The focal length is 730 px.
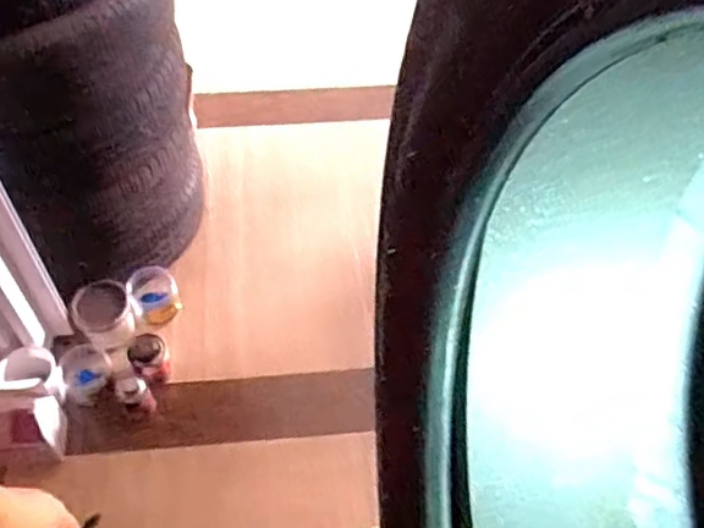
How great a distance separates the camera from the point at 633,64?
394 mm

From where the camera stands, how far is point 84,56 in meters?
1.203

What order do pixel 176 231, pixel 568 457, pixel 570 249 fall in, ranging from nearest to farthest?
pixel 570 249, pixel 568 457, pixel 176 231

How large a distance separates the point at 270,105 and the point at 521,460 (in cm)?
166.2

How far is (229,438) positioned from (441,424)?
3.764ft

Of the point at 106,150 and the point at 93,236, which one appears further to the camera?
the point at 93,236

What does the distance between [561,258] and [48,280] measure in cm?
124.2

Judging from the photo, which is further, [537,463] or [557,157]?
[537,463]

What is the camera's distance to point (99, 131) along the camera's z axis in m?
1.362

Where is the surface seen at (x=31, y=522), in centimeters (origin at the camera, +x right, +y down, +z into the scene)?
(-28.6, 23.0, 63.6)

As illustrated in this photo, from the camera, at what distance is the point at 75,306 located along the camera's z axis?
60.83 inches

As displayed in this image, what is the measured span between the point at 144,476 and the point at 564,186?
1275mm

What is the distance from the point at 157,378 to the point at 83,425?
0.186m

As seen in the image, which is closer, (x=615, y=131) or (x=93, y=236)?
(x=615, y=131)

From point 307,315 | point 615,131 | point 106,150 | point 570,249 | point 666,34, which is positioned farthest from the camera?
point 307,315

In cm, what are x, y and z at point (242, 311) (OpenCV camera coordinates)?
(-27.3, 11.8, 180.6)

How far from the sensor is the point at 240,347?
1767 millimetres

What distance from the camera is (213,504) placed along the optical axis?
1490 millimetres

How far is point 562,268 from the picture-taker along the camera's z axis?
51.7cm

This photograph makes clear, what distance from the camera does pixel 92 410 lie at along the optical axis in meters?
1.497

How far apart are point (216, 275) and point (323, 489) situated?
1.977ft

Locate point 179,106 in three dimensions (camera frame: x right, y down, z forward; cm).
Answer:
(-37.0, -33.6, 154.7)

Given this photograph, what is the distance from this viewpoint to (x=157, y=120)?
140.1cm
